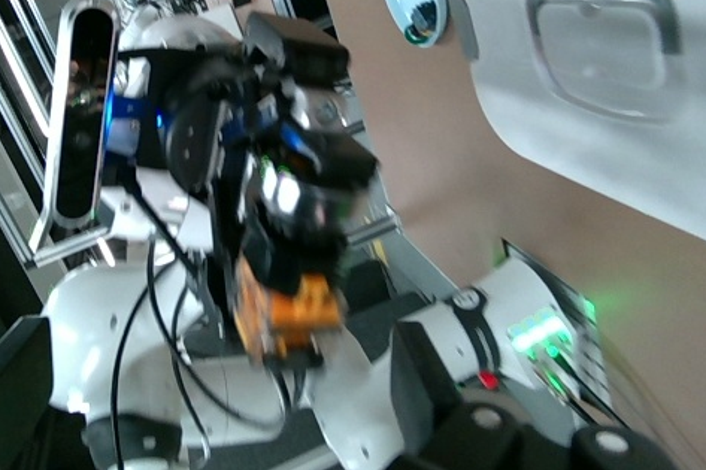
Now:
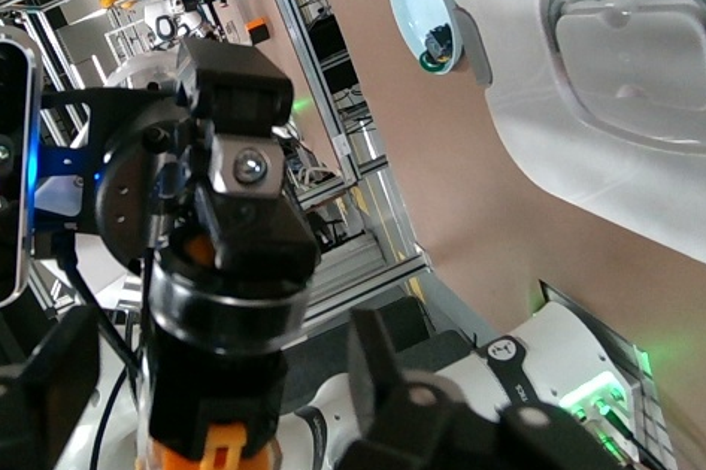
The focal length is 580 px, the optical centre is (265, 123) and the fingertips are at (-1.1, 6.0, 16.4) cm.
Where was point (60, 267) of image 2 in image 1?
[128, 194]
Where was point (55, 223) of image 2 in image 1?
[119, 159]
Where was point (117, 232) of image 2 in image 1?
[184, 165]
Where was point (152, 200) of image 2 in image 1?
[225, 138]
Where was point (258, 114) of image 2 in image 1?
[326, 73]
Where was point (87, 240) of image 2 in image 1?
[145, 174]
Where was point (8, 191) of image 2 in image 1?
[90, 130]
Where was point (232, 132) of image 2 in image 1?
[308, 85]
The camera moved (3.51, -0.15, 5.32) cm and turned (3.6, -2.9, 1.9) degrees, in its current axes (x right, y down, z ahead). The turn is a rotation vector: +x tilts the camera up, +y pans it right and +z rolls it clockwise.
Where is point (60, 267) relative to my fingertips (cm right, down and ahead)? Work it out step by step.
In image 1: (128, 194)
Lens distortion: small
With the camera's turn undone = (128, 194) rotated by (-3.6, 2.9, -1.9) degrees = (160, 234)
Shift in x = 160 - 60 = 100 px
Pixels from centre = 160 - 265 = -105 px
Depth = (focal length * move right - pixels from centre * move ahead) / shift = (580 * 3.51 - (-105) * 5.32) / 100 = (2035.8 - (-558.6)) / 100 = 2594.4 / 100 = 25.9 cm
Right of the camera = (x - centre x) * depth / focal length = (60 - 265) * 25.9 / 580 = -9.2 cm
Down from the camera = (y - centre y) * depth / focal length = (267 - 123) * 25.9 / 580 = 6.4 cm
Offset = (right, down, depth) - fingertips = (-9.2, 6.4, 25.9) - (-1.1, 6.0, 16.4) = (-8.1, 0.4, 9.5) cm
Between the fingers? no
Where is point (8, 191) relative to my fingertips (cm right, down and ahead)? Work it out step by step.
In image 1: (90, 130)
Lens distortion: small
With the camera's turn undone = (90, 130) rotated by (-3.6, 2.9, -1.9) degrees = (122, 171)
Shift in x = 122 - 8 = 114 px
Pixels from centre = 122 - 265 = -143 px
Depth = (focal length * move right - pixels from centre * move ahead) / shift = (580 * 3.51 - (-143) * 5.32) / 114 = (2035.8 - (-760.76)) / 114 = 2796.56 / 114 = 24.5 cm
Right of the camera = (x - centre x) * depth / focal length = (8 - 265) * 24.5 / 580 = -10.9 cm
Down from the camera = (y - centre y) * depth / focal length = (191 - 123) * 24.5 / 580 = 2.9 cm
Offset = (right, down, depth) - fingertips = (-10.9, 2.9, 24.5) - (-1.1, 6.0, 16.4) = (-9.8, -3.1, 8.1) cm
Between the fingers? no
